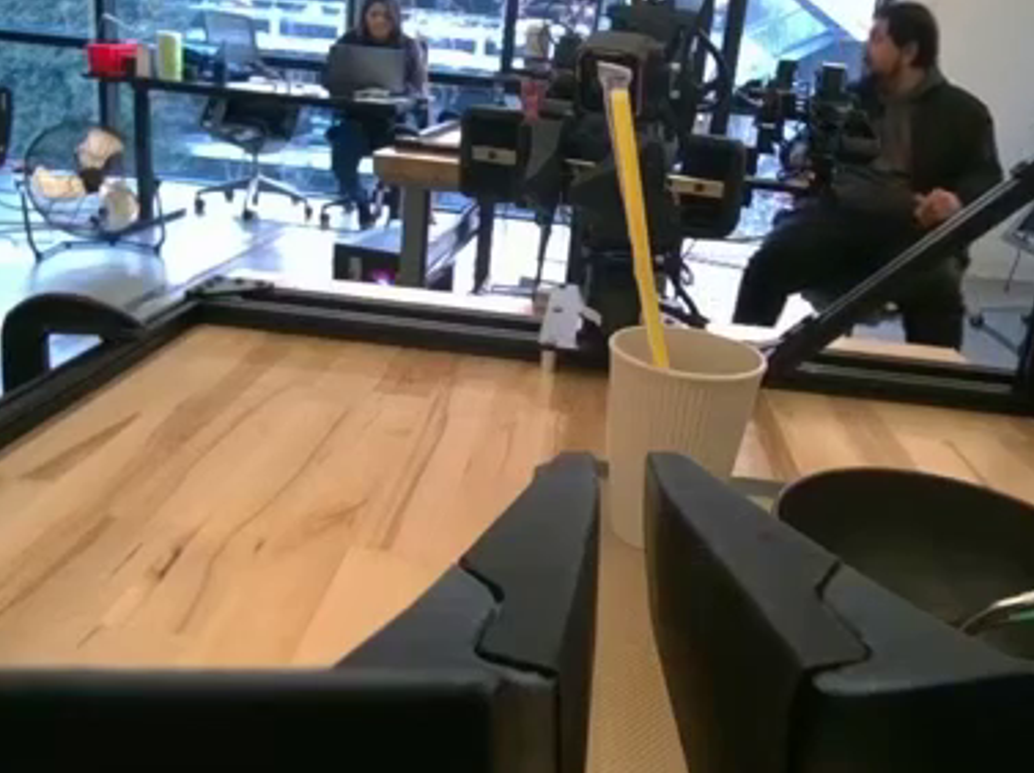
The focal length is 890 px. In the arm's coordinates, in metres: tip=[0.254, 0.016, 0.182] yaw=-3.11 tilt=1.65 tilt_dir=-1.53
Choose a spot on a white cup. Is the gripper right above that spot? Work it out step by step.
White cup: at (681, 407)
Where the gripper would land: below the picture
Offset right in the picture: about 0.063 m
Offset up in the picture: about 0.325 m
Picture right, in the arm's axes = (cos(yaw), sin(yaw)) = (cos(-3.11), sin(-3.11)) = (-1.000, -0.032)
Picture up, in the arm's axes = (-sin(yaw), cos(yaw)) = (0.032, -1.000)
Move = offset right * picture right + offset up * picture up = 0.063 * (-1.000, -0.032) + 0.325 * (0.032, -1.000) = (-0.053, -0.327) m
New position = tip + move = (0.254, 0.016) + (-0.053, -0.327) = (0.201, -0.311) m
Distance to move = sqrt((-0.053)^2 + (-0.327)^2) = 0.331 m
Lined up (within 0.02 m)? 0.331 >= 0.02, so no
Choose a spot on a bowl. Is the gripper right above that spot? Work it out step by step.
Bowl: at (942, 538)
Where the gripper would land: below the picture
Offset right in the picture: about 0.184 m
Offset up in the picture: about 0.275 m
Picture right, in the arm's axes = (cos(yaw), sin(yaw)) = (cos(-3.11), sin(-3.11)) = (-1.000, -0.032)
Picture up, in the arm's axes = (-sin(yaw), cos(yaw)) = (0.032, -1.000)
Move = offset right * picture right + offset up * picture up = 0.184 * (-1.000, -0.032) + 0.275 * (0.032, -1.000) = (-0.175, -0.281) m
New position = tip + move = (0.254, 0.016) + (-0.175, -0.281) = (0.079, -0.265) m
Distance to move = sqrt((-0.175)^2 + (-0.281)^2) = 0.331 m
Lined up (within 0.02 m)? 0.331 >= 0.02, so no
